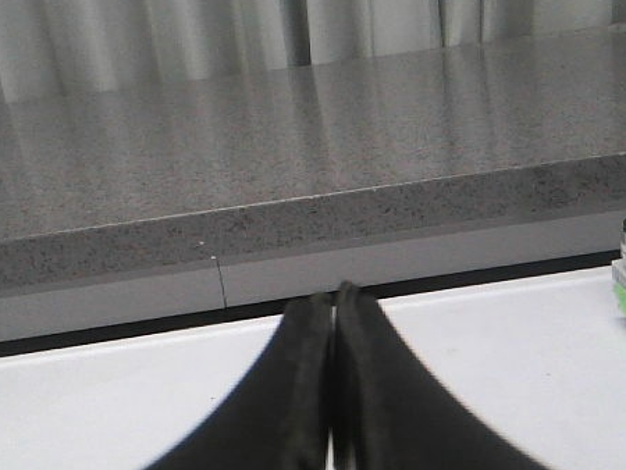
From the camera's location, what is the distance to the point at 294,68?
1066 millimetres

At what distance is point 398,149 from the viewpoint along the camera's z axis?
0.596m

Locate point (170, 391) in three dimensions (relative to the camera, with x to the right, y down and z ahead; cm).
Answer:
(-9.7, 10.6, 47.8)

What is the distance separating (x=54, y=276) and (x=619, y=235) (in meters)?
0.439

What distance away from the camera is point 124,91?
1.068 meters

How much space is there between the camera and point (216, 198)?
0.537 meters

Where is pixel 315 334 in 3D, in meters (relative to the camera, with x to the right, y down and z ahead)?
(0.000, 0.015, 0.108)

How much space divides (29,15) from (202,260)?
71.2 cm

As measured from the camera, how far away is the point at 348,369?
0.331 ft

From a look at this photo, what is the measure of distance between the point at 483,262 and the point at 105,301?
0.299 m

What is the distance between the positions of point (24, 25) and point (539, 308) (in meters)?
0.890

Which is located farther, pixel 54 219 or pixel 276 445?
pixel 54 219

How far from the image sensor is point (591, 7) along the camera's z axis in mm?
1087

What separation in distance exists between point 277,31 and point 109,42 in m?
0.257

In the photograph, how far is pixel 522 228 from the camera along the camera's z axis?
0.534m

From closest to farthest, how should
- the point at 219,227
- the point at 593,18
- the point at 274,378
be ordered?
the point at 274,378 < the point at 219,227 < the point at 593,18

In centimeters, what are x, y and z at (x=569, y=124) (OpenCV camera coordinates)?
(22.8, -9.8, 59.8)

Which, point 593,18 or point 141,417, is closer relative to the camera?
point 141,417

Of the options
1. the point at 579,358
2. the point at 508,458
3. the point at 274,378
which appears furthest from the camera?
the point at 579,358

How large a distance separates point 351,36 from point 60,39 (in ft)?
1.497

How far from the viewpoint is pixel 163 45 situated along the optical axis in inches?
42.32

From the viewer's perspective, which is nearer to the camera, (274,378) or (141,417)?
(274,378)

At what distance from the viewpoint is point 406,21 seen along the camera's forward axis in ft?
3.449
